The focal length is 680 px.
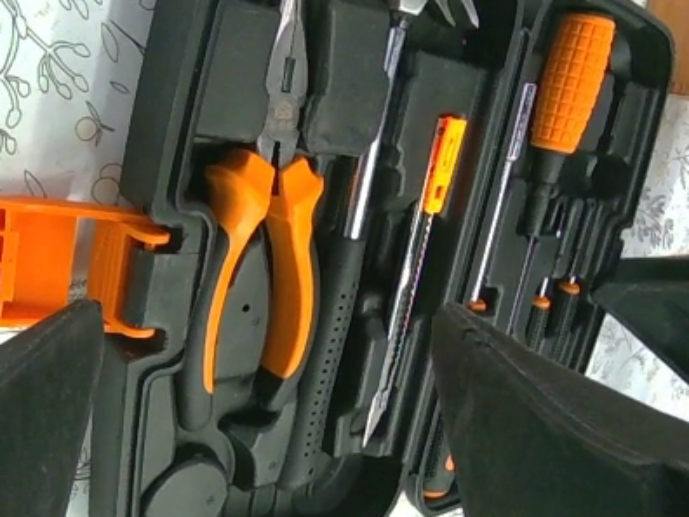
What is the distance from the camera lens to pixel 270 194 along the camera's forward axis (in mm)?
217

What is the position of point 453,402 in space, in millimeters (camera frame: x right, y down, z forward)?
(21, 28, 135)

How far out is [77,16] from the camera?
177 millimetres

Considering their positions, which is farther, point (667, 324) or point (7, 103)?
point (667, 324)

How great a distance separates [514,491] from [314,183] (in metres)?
0.14

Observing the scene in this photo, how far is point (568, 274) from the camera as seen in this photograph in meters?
0.38

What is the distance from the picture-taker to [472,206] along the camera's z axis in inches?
10.98

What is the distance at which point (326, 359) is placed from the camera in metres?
0.26

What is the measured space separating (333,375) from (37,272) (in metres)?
0.12

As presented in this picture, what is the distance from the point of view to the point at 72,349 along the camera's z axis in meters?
0.12

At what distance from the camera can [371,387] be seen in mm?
280

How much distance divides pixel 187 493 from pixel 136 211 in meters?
0.10

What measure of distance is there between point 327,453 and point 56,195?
158 millimetres

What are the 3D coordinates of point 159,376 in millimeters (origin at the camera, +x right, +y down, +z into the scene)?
(-55, 35, 197)

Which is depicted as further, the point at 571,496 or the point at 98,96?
the point at 98,96

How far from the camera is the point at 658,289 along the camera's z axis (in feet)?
1.22

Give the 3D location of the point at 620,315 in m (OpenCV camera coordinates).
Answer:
(0.149, 0.031, 0.383)

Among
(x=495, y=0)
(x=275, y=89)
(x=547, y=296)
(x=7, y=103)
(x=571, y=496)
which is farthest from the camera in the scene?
(x=547, y=296)

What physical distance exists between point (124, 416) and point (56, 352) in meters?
0.09

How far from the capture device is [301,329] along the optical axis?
9.37 inches

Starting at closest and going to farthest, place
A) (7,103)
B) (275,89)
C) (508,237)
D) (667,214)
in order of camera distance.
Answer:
(7,103), (275,89), (508,237), (667,214)

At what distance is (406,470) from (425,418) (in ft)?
0.08

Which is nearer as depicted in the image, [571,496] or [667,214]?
[571,496]
